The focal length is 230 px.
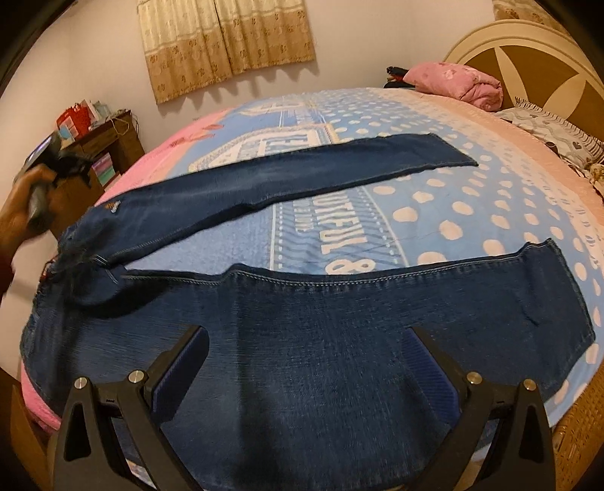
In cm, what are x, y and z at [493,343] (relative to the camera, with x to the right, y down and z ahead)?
(16.1, 7.1, 13.7)

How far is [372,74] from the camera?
160.2cm

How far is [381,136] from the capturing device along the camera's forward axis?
1.464 ft

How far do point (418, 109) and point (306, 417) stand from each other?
97.6 centimetres

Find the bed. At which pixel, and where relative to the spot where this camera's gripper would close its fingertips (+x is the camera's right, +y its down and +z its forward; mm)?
(453,212), offset (189, -98, 118)

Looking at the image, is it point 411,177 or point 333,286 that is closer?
point 333,286

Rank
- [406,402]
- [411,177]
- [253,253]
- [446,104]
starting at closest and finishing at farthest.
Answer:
[406,402]
[253,253]
[411,177]
[446,104]

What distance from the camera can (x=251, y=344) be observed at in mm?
166

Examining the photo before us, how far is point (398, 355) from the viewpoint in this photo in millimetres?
152

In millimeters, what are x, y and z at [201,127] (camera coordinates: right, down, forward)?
(-399, -511, 722)

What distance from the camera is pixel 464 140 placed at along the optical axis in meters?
0.436

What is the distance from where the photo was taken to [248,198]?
0.309m

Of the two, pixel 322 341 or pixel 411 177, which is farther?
pixel 411 177

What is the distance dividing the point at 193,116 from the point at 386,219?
2332mm

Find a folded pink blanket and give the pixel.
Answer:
[453,83]

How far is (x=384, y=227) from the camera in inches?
9.59

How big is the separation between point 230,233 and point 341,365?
19.2 centimetres

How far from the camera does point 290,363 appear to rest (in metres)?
0.157

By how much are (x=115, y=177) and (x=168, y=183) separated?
1881 millimetres
